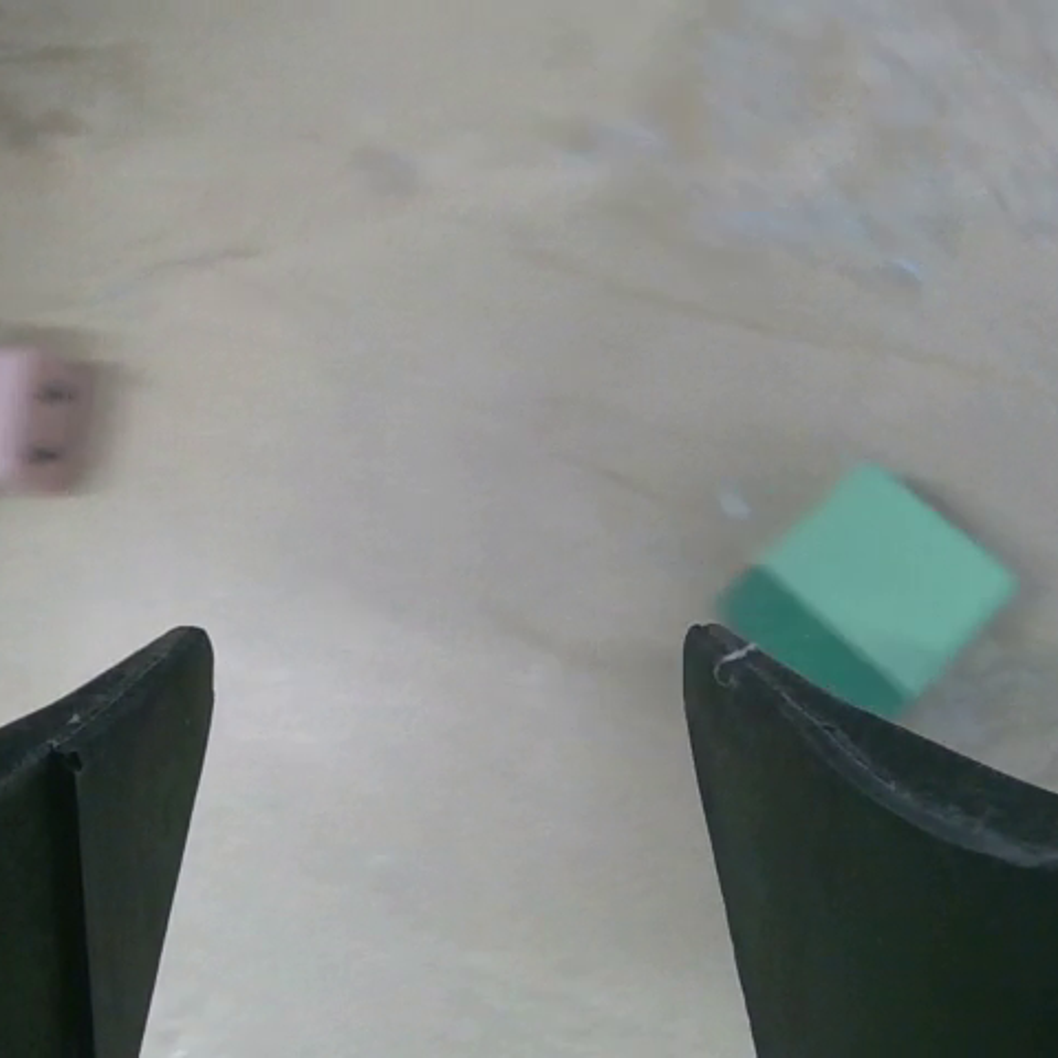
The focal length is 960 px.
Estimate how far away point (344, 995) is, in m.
0.239
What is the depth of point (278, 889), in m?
0.248
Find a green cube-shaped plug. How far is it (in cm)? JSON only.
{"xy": [865, 585], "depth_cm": 19.3}
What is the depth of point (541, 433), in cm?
24.6
